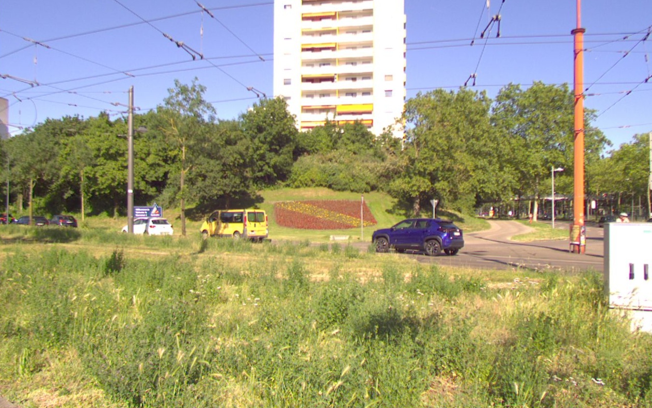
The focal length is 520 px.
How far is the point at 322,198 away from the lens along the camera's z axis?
52.1m

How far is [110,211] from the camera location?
58.8m

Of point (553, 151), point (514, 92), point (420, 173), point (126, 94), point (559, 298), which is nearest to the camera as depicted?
point (559, 298)

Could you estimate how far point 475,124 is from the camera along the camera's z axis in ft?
244

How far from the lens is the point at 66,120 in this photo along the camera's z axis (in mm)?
61379

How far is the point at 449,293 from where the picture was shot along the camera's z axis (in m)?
8.70

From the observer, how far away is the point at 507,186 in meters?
71.1

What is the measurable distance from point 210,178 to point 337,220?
1156 centimetres

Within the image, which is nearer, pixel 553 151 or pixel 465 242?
pixel 465 242

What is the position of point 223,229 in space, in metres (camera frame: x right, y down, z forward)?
(-6.15, 1.47, 30.62)

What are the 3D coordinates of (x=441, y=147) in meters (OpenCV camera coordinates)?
(9.79, -4.67, 44.42)

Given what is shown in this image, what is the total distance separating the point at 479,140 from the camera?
72.6 meters

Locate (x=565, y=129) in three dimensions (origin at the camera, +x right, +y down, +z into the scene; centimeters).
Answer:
(3155, -957, 6962)

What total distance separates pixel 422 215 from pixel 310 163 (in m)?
13.7

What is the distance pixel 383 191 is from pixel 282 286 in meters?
46.2

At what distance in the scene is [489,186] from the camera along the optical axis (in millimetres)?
67786

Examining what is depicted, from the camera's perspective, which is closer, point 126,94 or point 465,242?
point 465,242

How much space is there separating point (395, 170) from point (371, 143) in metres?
12.2

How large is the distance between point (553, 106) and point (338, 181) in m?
35.9

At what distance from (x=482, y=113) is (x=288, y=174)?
34.6m

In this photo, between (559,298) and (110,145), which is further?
(110,145)

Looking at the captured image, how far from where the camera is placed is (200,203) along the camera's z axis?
4337cm

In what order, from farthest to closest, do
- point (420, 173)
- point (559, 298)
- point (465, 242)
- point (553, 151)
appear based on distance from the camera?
1. point (553, 151)
2. point (420, 173)
3. point (465, 242)
4. point (559, 298)
